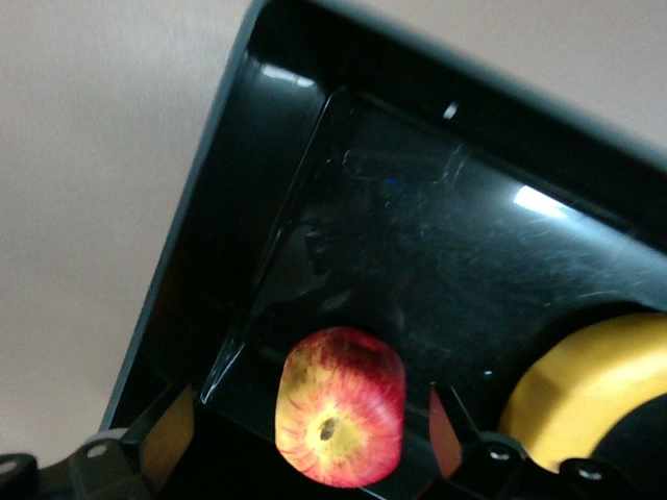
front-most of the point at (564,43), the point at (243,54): the point at (243,54)
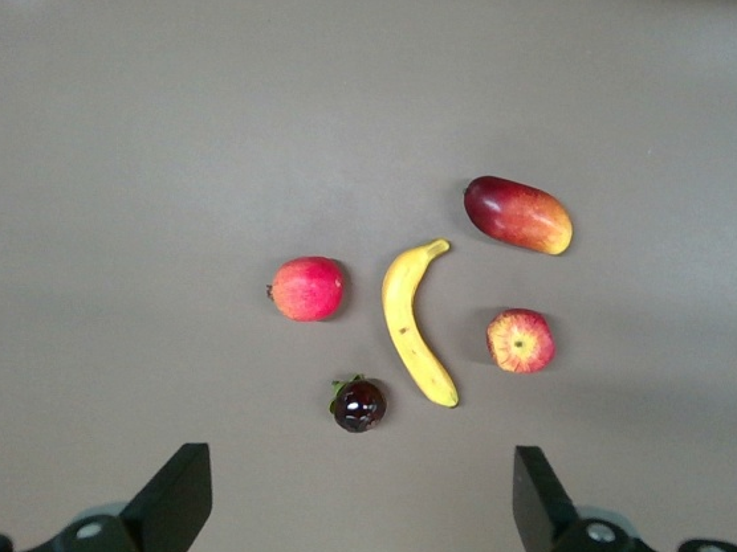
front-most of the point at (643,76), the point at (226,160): the point at (643,76)
